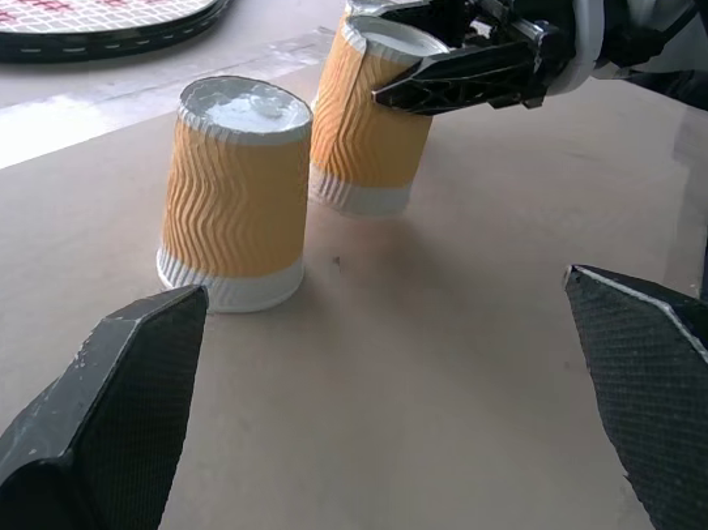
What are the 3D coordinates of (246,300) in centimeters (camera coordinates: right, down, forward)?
(-4.8, 1.6, 22.8)

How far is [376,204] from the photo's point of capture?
287mm

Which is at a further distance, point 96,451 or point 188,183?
point 188,183

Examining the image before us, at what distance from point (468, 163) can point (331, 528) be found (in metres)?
0.296

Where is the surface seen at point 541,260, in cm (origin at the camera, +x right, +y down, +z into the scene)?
(11.5, -0.3, 31.7)

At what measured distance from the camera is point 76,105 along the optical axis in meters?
0.328

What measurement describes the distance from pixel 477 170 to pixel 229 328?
24.6 centimetres

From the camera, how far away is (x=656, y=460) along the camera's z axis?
73mm

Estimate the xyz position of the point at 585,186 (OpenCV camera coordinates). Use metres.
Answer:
(0.184, -0.063, 0.411)

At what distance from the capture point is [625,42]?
284mm

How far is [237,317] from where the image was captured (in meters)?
0.226

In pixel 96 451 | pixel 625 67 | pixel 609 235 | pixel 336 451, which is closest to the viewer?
pixel 96 451

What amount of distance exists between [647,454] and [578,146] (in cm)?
44.3

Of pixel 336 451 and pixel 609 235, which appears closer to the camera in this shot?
pixel 336 451

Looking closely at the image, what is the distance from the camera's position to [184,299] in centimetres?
8.7

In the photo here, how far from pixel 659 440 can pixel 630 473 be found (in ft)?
0.041

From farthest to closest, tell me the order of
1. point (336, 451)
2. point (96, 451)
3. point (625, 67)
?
point (625, 67) > point (336, 451) > point (96, 451)

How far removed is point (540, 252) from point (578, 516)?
172 millimetres

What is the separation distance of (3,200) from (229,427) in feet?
0.545

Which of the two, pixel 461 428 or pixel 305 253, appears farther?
pixel 305 253

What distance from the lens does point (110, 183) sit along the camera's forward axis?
0.275 meters

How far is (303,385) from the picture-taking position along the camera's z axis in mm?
206

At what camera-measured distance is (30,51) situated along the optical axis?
34.9 centimetres
